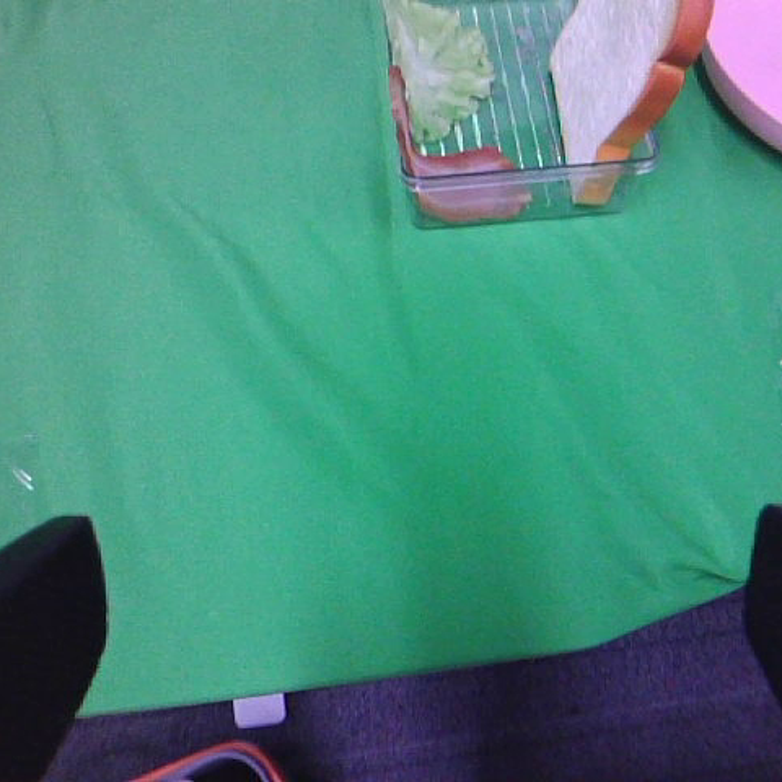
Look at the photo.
The gap from the gripper tips to the lettuce is around 0.43 m.
In the tool frame, the bread slice at [621, 56] is offset from the fingertips by 0.10 m to the right, 0.07 m up and 0.32 m forward.
